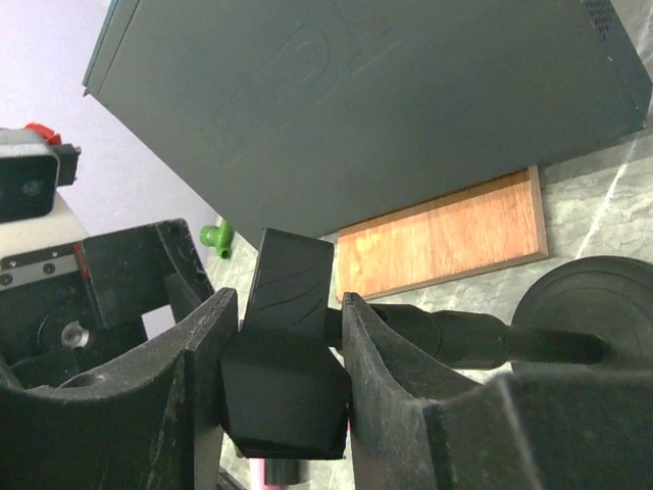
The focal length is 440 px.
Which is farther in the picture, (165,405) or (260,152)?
(260,152)

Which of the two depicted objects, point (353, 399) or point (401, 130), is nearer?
point (353, 399)

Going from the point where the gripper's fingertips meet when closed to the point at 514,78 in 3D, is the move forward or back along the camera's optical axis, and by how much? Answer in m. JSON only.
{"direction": "forward", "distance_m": 0.113}

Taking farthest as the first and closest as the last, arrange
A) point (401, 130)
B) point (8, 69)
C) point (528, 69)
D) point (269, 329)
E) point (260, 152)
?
point (8, 69), point (260, 152), point (401, 130), point (528, 69), point (269, 329)

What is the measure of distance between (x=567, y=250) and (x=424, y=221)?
12.1 centimetres

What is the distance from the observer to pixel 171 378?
0.244 ft

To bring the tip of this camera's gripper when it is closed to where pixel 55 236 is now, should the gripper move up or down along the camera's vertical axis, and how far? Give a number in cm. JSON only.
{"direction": "up", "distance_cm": 2.3}

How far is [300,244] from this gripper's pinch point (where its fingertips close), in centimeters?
1.9

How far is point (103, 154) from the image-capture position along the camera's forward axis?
0.783 m

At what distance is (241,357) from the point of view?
0.372 ft

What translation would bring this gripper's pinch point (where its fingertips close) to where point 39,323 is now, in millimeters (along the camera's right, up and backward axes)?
(-133, -21, -67)

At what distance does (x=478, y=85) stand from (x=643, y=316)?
0.160m

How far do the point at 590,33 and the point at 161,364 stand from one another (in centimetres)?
25.5

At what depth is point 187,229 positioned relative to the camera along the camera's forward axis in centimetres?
26.2

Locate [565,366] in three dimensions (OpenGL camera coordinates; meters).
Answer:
(0.124, -0.063, -0.233)

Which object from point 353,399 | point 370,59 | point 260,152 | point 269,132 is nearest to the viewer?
point 353,399

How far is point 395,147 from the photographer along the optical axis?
345 millimetres

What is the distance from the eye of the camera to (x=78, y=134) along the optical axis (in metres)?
0.762

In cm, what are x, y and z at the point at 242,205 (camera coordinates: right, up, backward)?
(-10.0, 4.6, -52.0)

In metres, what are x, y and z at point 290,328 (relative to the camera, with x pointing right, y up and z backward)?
(-0.012, -0.026, -0.139)

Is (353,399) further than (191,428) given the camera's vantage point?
Yes

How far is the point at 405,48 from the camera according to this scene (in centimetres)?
27.9

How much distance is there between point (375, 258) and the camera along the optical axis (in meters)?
0.433

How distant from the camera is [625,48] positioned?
243 mm

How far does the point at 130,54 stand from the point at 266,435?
1.344ft

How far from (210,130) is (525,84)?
29.0cm

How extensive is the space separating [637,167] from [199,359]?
0.298 meters
